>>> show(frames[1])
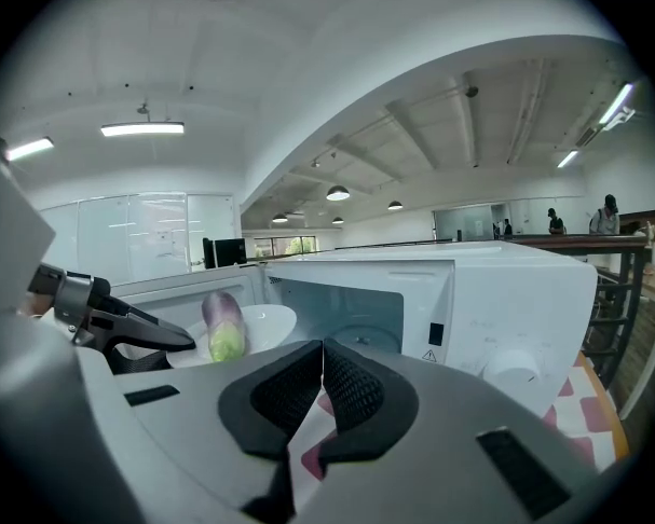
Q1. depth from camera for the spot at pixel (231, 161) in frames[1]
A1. about 2.97 m

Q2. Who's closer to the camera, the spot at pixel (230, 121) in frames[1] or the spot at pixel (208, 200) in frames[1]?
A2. the spot at pixel (230, 121) in frames[1]

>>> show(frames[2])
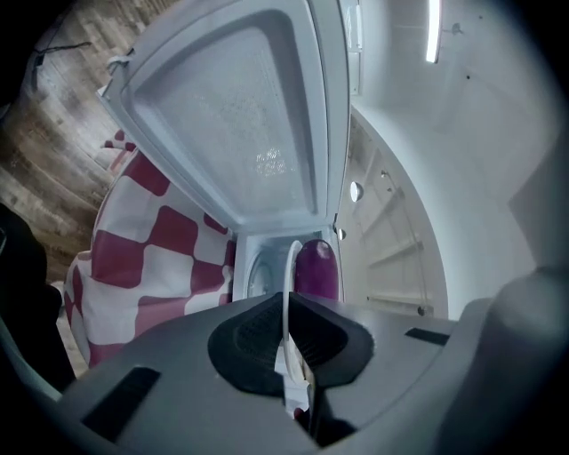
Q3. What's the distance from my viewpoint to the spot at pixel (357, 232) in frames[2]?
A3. about 4.93 m

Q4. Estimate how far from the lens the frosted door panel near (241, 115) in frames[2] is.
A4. about 0.10 m

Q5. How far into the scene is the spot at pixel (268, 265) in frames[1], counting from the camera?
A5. about 0.33 m

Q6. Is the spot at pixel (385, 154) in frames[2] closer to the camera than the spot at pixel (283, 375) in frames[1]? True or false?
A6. false

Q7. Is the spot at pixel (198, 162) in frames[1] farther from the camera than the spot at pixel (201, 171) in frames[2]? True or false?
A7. true

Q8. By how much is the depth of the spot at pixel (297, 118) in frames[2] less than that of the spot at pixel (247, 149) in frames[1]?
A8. 2.60 m

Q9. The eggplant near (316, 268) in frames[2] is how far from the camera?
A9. about 0.13 m

